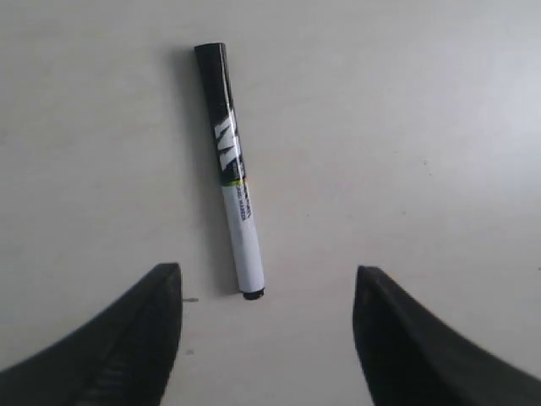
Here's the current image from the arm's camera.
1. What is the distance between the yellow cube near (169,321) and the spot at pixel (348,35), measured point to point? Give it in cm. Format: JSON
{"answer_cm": null}
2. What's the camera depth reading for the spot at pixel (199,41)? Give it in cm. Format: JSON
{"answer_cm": 22.2}
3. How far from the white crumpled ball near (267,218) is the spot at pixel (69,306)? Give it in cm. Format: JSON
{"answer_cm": null}
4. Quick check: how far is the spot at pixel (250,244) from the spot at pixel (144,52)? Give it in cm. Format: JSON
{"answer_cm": 11.8}
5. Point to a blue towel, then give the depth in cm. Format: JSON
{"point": null, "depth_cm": null}
